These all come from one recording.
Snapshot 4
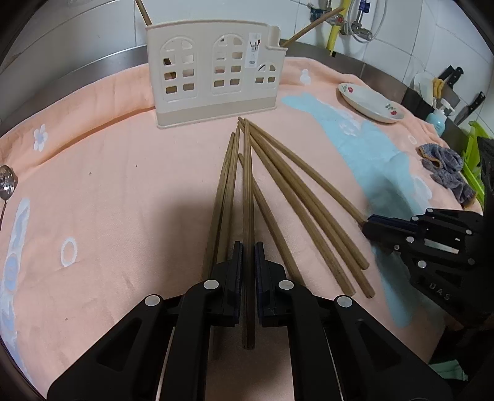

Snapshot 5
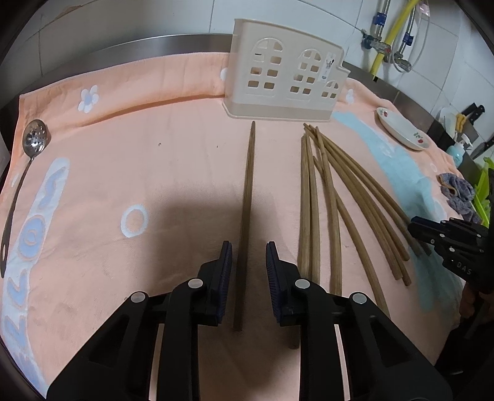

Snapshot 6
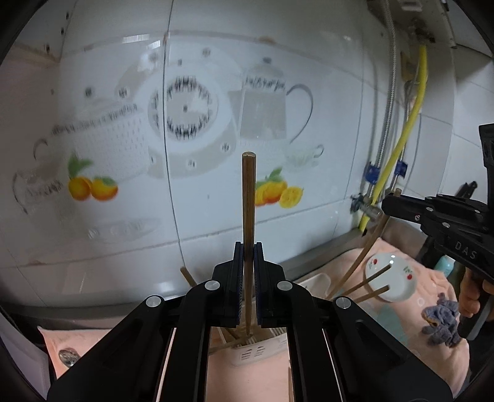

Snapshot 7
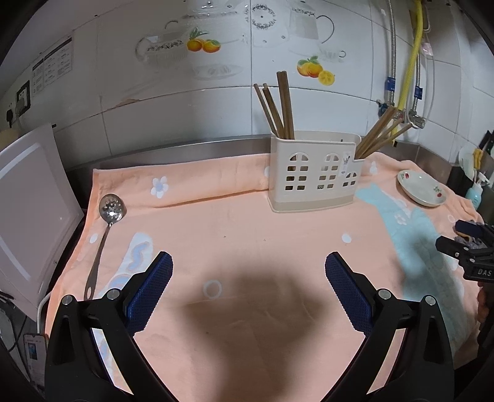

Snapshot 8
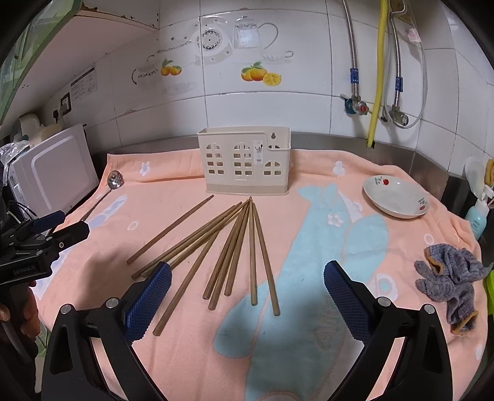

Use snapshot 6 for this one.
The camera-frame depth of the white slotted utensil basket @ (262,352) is 22.8 cm.
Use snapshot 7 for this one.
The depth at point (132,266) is 24.8 cm.
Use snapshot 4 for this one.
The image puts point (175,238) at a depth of 13.3 cm.
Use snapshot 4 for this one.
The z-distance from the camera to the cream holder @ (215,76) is 20.0 cm.
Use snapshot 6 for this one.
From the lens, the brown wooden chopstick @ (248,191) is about 9.7 cm away.
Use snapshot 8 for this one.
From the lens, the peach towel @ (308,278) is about 23.6 cm away.
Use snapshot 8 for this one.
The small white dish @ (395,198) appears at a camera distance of 36.6 cm.
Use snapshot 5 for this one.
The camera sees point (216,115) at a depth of 24.6 cm.
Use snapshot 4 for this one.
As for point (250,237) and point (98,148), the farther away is point (98,148).
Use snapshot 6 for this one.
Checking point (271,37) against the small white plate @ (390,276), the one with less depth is point (271,37).
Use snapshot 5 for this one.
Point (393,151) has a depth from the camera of 30.3 cm.
